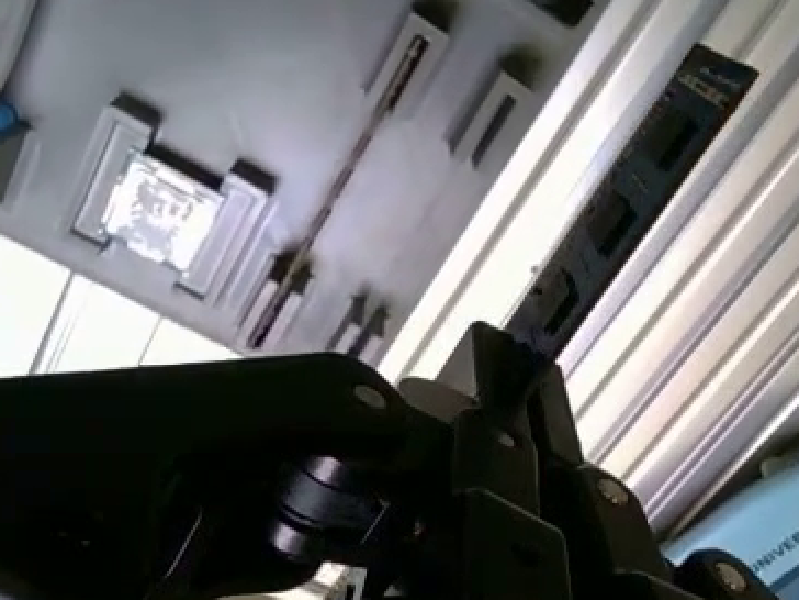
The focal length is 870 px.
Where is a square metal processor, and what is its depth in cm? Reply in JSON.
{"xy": [161, 214], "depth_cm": 32.7}
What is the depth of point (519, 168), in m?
0.340
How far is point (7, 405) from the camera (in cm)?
7.9
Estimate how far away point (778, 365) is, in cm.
38.9
